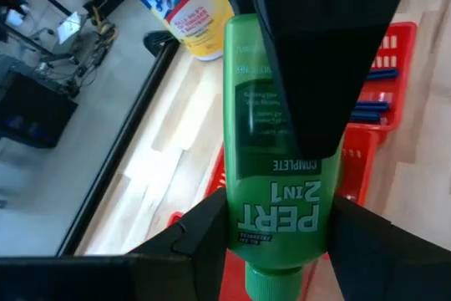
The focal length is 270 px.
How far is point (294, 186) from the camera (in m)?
0.083
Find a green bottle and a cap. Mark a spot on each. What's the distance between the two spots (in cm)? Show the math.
Green bottle: pixel (280, 185), depth ~ 8.3 cm
Cap: pixel (273, 284), depth ~ 9.3 cm
Gap across the image ~ 3.5 cm
Depth gap = 9.3 - 8.3 = 1.0 cm
Total distance = sqrt(gap across the image**2 + depth gap**2) = sqrt(3.5**2 + 1.0**2) = 3.6 cm
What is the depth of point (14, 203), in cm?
212.6
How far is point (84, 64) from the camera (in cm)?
256.5
